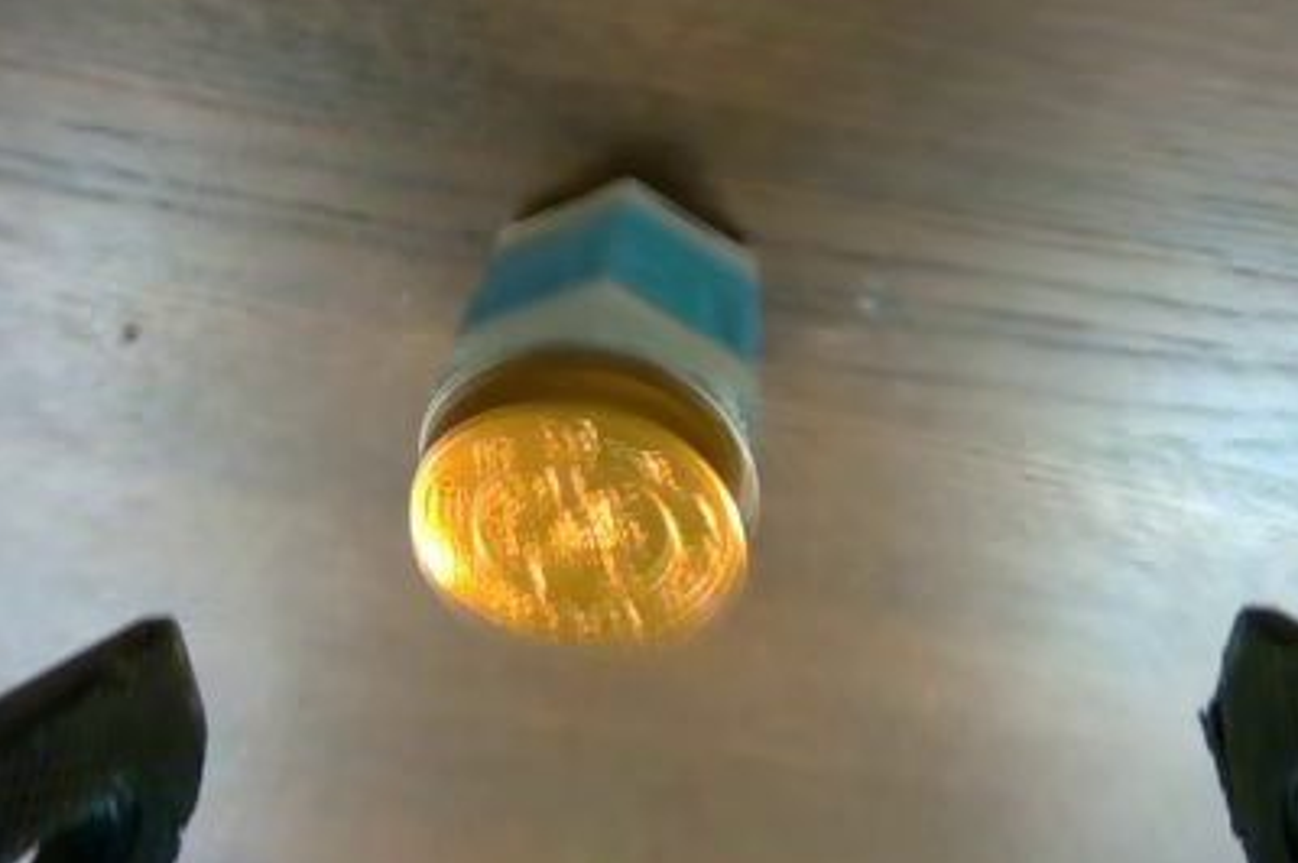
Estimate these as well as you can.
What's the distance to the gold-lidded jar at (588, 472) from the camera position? 11.0 cm
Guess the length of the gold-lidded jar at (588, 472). 5.9 cm
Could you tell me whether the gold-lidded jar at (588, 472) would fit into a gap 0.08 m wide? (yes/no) yes
